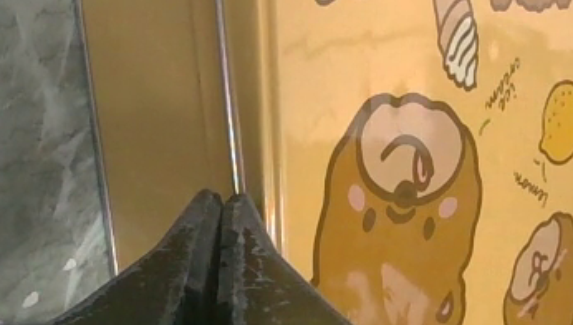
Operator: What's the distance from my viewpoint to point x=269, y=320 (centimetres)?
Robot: 8.3 cm.
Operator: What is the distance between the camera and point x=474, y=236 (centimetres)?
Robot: Close to 20.2 cm.
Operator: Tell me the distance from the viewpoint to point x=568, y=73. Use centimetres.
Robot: 23.4 cm, roughly.
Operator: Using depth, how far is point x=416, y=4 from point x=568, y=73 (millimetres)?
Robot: roughly 83 mm
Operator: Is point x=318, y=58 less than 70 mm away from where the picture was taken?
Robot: no
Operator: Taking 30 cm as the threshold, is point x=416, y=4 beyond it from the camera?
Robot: no
